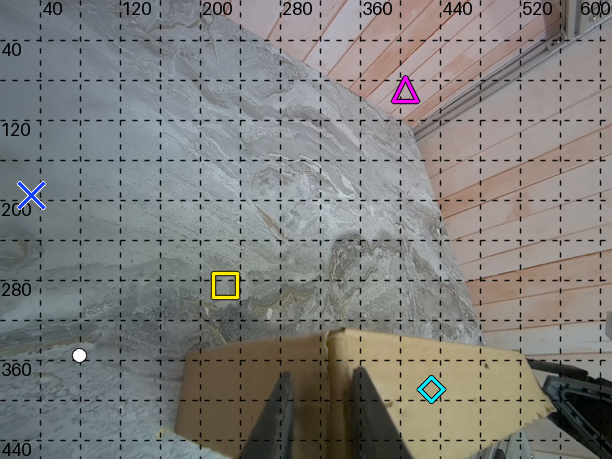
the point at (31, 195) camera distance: 7.2 inches
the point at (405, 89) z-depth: 24.3 inches
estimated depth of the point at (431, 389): 4.9 inches
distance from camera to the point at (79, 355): 6.7 inches
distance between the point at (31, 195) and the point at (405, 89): 26.6 inches
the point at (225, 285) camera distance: 9.6 inches
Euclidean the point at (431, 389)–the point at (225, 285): 7.3 inches
